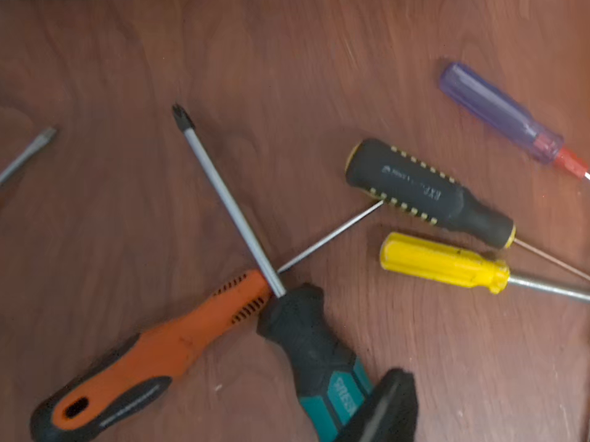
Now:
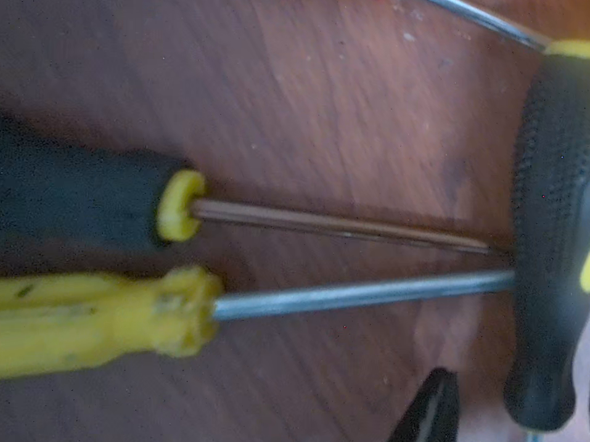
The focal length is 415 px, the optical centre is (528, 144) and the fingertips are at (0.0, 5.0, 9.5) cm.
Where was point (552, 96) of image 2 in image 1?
out of view
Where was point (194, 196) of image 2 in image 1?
[514, 233]
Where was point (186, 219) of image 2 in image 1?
[511, 240]
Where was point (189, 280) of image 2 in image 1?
[503, 263]
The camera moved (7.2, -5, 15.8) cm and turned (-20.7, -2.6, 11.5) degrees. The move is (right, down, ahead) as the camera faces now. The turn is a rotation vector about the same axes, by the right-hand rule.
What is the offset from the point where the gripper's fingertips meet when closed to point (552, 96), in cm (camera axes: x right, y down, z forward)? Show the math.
Match in image 1: out of view, so can't triangulate
Depth ≈ 8.8 cm
Right of the camera = (x - centre x) * depth / focal length = (552 - 528) * 8.8 / 415 = 0.5 cm
Down from the camera = (y - centre y) * depth / focal length = (96 - 144) * 8.8 / 415 = -1.0 cm
Offset = (right, down, depth) - fingertips = (0.5, -1.0, 8.8) - (0.0, 5.0, 9.5) = (0.5, -6.0, -0.7) cm
Between the fingers? no
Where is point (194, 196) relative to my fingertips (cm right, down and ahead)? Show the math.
Match in image 1: (514, 233)
Lens distortion: small
Without the rotation = (514, 233) rotated by (20.7, 2.6, -11.5) degrees = (536, 81)
Disparity in x = 536 - 194 = 342 px
Pixels from centre = 536 - 528 = 8 px
Depth = (focal length * move right - pixels from centre * move ahead) / disparity = (415 * 7.2 - 8 * 15.8) / 342 = (2988 - 126.4) / 342 = 2861.6 / 342 = 8.4 cm
Right of the camera = (x - centre x) * depth / focal length = (194 - 528) * 8.4 / 415 = -6.8 cm
Down from the camera = (y - centre y) * depth / focal length = (196 - 144) * 8.4 / 415 = 1.1 cm
Offset = (right, down, depth) - fingertips = (-6.8, 1.1, 8.4) - (0.0, 5.0, 9.5) = (-6.8, -3.9, -1.1) cm
Between the fingers? no
